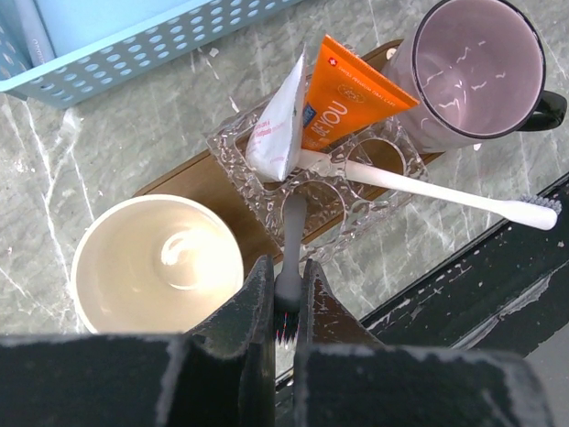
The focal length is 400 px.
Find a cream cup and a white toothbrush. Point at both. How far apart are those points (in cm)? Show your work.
Cream cup: at (157, 274), depth ≈ 27.4 cm
White toothbrush: at (531, 214), depth ≈ 18.4 cm
Gap across the image ≈ 21.4 cm
Depth gap = 27.4 − 18.4 = 9.0 cm
Total distance = √(gap across the image² + depth gap²) = √(21.4² + 9.0²) = 23.2 cm
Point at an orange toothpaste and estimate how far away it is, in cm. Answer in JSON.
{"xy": [354, 97], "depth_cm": 18.1}
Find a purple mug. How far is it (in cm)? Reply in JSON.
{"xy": [467, 63], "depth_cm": 29.4}
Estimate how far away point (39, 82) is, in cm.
23.7
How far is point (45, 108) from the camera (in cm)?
29.5
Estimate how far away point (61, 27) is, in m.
0.29
